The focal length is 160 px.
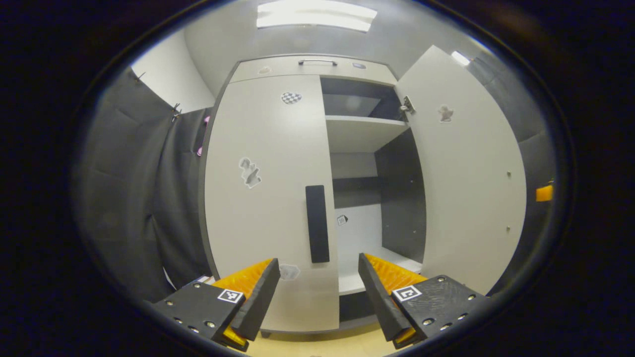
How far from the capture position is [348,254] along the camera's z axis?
0.56 meters

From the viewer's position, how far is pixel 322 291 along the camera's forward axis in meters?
0.25

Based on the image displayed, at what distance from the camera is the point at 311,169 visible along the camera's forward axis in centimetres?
29.1

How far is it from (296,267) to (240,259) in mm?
112

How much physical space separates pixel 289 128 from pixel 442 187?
364mm

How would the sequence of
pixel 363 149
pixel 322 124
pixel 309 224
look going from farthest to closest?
pixel 363 149
pixel 322 124
pixel 309 224

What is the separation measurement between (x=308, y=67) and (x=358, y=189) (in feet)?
1.71

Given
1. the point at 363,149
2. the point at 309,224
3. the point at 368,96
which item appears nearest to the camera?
the point at 309,224

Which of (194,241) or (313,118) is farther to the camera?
(194,241)

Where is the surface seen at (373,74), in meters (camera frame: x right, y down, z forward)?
(0.181, -0.384, 0.370)

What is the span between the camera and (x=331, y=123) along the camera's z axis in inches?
15.05

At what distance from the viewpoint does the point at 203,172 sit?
270 millimetres

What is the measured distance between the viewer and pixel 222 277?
23.8cm

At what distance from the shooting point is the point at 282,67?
350mm

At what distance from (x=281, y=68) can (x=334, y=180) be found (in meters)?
0.48

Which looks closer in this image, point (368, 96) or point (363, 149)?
point (368, 96)

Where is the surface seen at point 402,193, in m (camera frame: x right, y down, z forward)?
(0.272, 0.046, 0.450)

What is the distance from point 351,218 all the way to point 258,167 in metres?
0.43

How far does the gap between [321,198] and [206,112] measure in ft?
3.83

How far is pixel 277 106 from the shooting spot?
31.4 centimetres

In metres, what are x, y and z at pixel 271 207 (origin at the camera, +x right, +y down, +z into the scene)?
(-0.081, 0.053, 0.273)

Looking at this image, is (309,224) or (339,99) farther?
(339,99)

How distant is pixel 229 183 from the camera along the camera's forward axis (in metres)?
0.27
